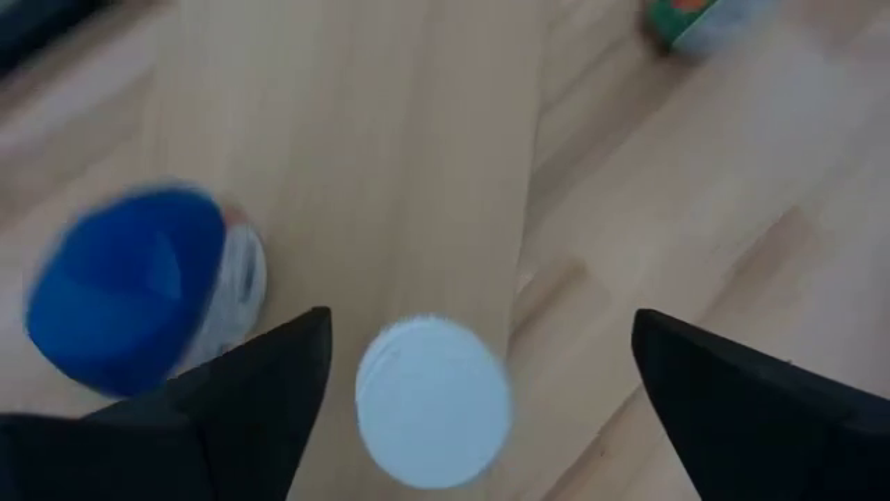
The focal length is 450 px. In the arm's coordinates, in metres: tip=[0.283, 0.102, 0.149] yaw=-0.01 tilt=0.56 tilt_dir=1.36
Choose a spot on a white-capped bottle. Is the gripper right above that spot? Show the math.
White-capped bottle: pixel (433, 401)
Where the gripper would land: (473, 334)
Error right in the picture ~ -0.012 m
Error up in the picture ~ -0.018 m
Picture right, in the arm's axes = (cos(yaw), sin(yaw)) = (cos(-0.01), sin(-0.01)) = (1.000, -0.010)
Picture up, in the arm's axes = (-sin(yaw), cos(yaw)) = (0.010, 1.000)
Move = error right * picture right + error up * picture up = -0.012 * (1.000, -0.010) + (-0.018) * (0.010, 1.000) = (-0.012, -0.018) m
Goal = tip + move = (0.283, 0.102) + (-0.012, -0.018) = (0.271, 0.084) m
Length of the move = sqrt((-0.012)**2 + (-0.018)**2) = 0.022 m
Lined up (within 0.02 m)? 0.022 >= 0.02, so no
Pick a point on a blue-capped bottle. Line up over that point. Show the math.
Blue-capped bottle: pixel (128, 290)
Where the gripper would land: (473, 334)
Error right in the picture ~ -0.097 m
Error up in the picture ~ 0.012 m
Picture right, in the arm's axes = (cos(yaw), sin(yaw)) = (cos(-0.01), sin(-0.01)) = (1.000, -0.010)
Picture up, in the arm's axes = (-sin(yaw), cos(yaw)) = (0.010, 1.000)
Move = error right * picture right + error up * picture up = -0.097 * (1.000, -0.010) + 0.012 * (0.010, 1.000) = (-0.097, 0.013) m
Goal = tip + move = (0.283, 0.102) + (-0.097, 0.013) = (0.186, 0.115) m
Length of the move = sqrt((-0.097)**2 + 0.013**2) = 0.098 m
Already lined up (within 0.02 m)? 0.098 >= 0.02, so no
